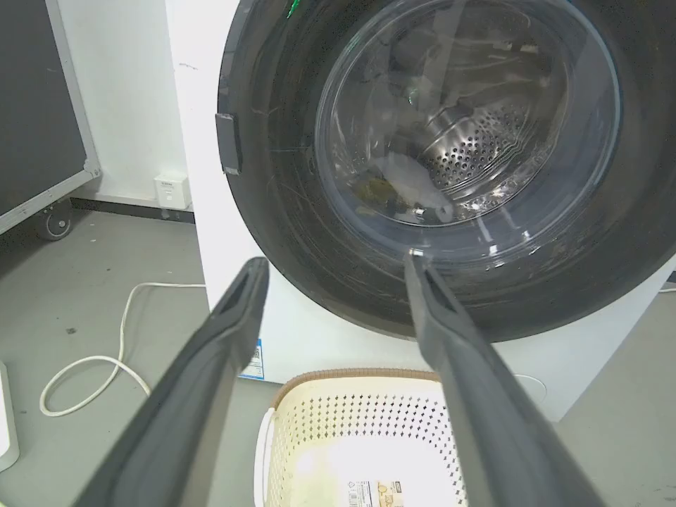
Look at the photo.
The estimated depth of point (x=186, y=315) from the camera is 79 centimetres.
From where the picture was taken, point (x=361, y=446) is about 56 centimetres away.
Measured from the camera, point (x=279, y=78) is 33 centimetres away.
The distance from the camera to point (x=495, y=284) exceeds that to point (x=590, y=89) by 9 centimetres.
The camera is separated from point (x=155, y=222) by 112 centimetres.
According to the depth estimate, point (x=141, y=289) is 86 centimetres from the camera.
